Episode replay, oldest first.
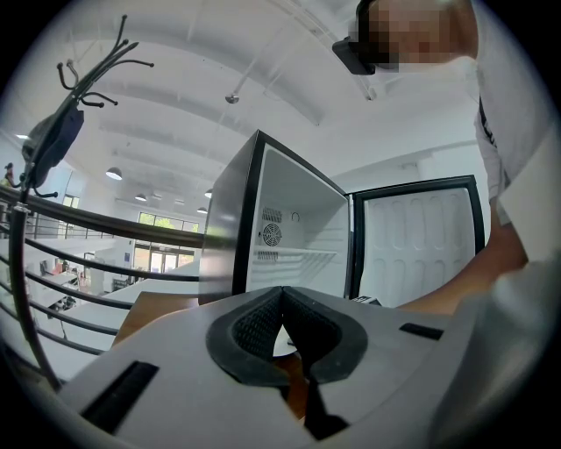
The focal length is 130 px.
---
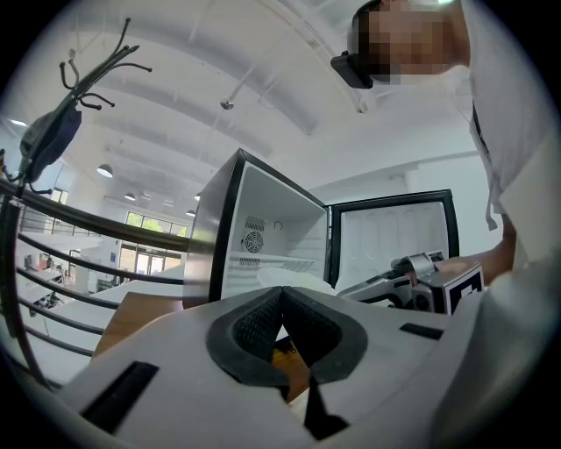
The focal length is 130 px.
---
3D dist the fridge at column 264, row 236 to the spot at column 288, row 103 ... 129.2 inches
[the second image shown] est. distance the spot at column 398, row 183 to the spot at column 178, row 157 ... 251.2 inches
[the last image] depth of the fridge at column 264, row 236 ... 21.5 inches
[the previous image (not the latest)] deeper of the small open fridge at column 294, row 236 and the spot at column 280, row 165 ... The small open fridge at column 294, row 236
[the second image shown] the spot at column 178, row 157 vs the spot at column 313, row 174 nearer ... The spot at column 313, row 174
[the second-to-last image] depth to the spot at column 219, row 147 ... 142.3 inches
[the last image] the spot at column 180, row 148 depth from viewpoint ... 129.5 inches
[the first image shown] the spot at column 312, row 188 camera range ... 15.3 inches
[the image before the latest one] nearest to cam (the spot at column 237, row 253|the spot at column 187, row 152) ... The spot at column 237, row 253
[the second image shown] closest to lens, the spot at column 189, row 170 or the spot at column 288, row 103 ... The spot at column 288, row 103
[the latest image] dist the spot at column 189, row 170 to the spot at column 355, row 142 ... 212.7 inches
